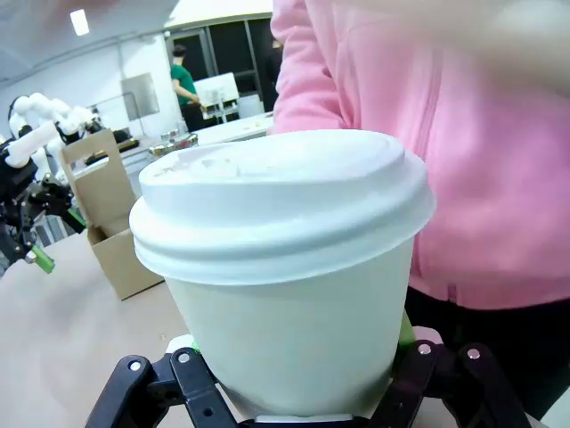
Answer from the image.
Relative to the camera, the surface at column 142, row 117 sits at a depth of 219.2 inches.
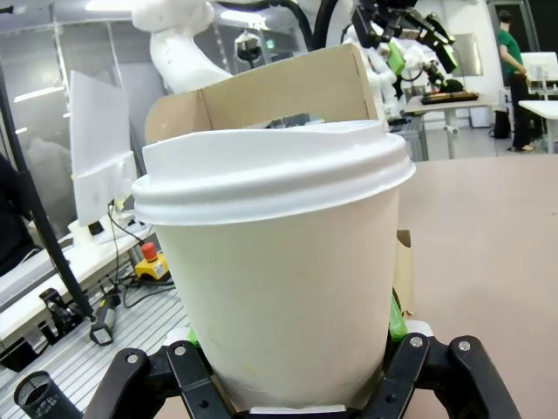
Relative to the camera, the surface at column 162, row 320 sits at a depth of 24.3 inches.
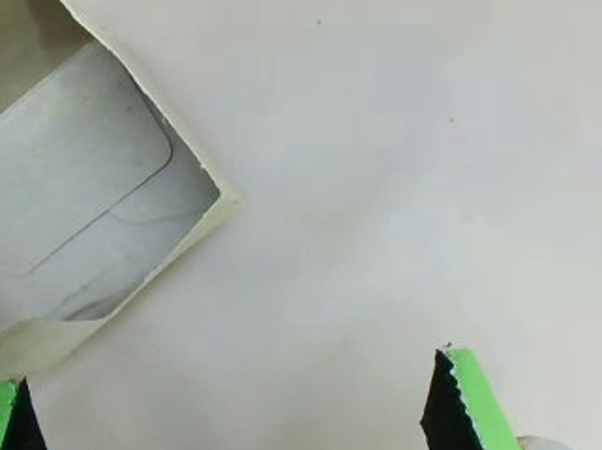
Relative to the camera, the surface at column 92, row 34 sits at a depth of 9.2 inches.
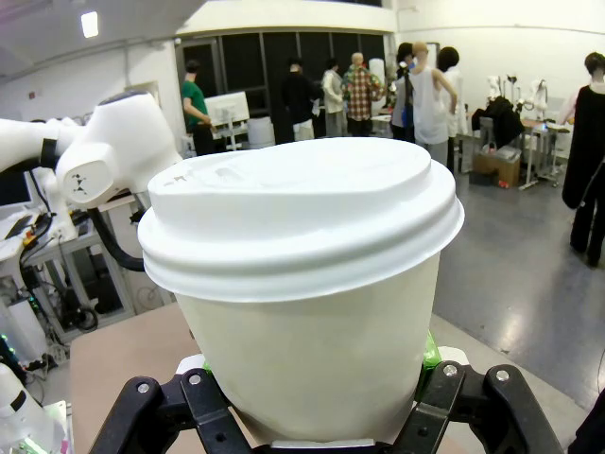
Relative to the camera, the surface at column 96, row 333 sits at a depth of 30.6 inches.
